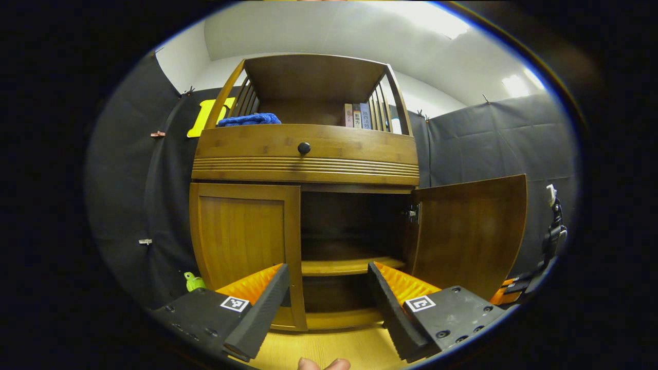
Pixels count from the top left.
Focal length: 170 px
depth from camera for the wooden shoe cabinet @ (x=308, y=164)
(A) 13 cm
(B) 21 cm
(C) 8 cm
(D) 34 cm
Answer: D
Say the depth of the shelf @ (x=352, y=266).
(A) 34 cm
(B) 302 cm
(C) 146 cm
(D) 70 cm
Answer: A
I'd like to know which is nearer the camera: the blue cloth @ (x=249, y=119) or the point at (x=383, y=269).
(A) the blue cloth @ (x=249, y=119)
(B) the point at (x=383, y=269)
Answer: B
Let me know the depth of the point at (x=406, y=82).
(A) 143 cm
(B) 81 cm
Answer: A
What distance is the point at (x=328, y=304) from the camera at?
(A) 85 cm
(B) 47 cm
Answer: B
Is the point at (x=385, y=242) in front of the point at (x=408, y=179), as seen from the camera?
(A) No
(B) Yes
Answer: A
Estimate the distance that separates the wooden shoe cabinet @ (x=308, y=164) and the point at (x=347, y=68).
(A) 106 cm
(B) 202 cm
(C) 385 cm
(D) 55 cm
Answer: D
